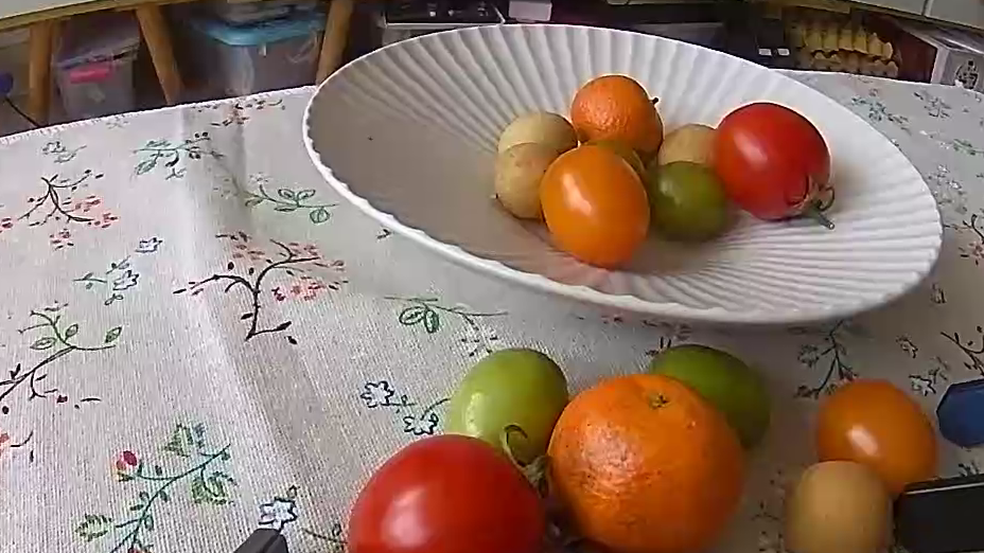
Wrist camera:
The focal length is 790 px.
> Is it correct to say that the red tomato @ (447, 522) sits farther from the camera than the orange tomato @ (595, 207)?
(A) yes
(B) no
(B)
> A point one quarter of the way from the orange tomato @ (595, 207) toward the red tomato @ (447, 522) lies on which side of the orange tomato @ (595, 207), left or right?
(A) right
(B) left
(B)
> Suppose the red tomato @ (447, 522) is to be moved into the orange tomato @ (595, 207)'s column of the photo. Is the needed shift toward the right?
(A) yes
(B) no
(A)
